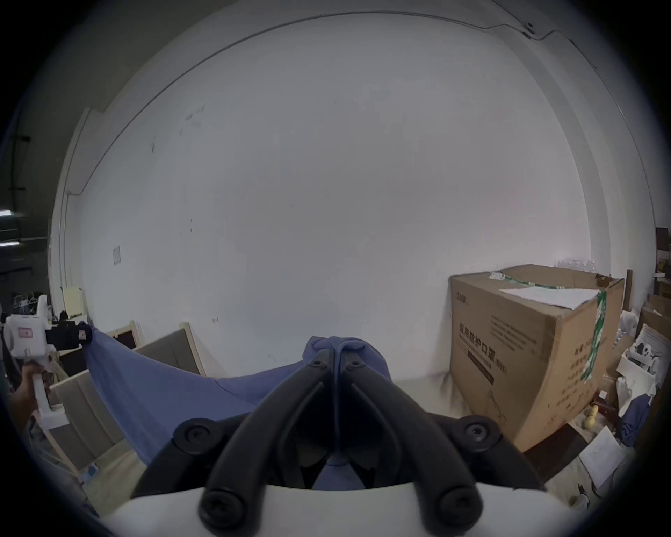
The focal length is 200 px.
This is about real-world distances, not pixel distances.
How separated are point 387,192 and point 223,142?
3.213 feet

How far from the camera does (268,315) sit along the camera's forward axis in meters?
0.947

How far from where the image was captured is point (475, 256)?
2.594ft

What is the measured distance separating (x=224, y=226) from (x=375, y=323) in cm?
91.4

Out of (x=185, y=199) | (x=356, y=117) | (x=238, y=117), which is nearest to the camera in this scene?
(x=356, y=117)

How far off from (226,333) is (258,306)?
11.81 inches

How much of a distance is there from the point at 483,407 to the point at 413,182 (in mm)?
957

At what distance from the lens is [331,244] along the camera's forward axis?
87.6 centimetres

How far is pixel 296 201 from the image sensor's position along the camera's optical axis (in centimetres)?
87.8

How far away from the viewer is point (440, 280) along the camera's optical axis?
0.826 m

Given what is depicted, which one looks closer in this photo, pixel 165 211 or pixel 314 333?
pixel 314 333

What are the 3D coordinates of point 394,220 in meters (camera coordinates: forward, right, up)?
(0.829, 0.259, 0.214)

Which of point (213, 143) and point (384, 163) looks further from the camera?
point (213, 143)

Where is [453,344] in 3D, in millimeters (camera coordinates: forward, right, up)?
(805, 569, -365)

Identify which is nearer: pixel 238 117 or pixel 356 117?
pixel 356 117

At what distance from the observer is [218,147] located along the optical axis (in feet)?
2.972

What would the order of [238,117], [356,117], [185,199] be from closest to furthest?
[356,117] < [238,117] < [185,199]

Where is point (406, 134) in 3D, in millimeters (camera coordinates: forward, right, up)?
(775, 345, 646)

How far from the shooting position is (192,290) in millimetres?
1005

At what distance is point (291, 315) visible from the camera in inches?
36.63

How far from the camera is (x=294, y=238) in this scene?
0.895 meters

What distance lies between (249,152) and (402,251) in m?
0.932

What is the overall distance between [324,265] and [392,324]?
16.41 inches
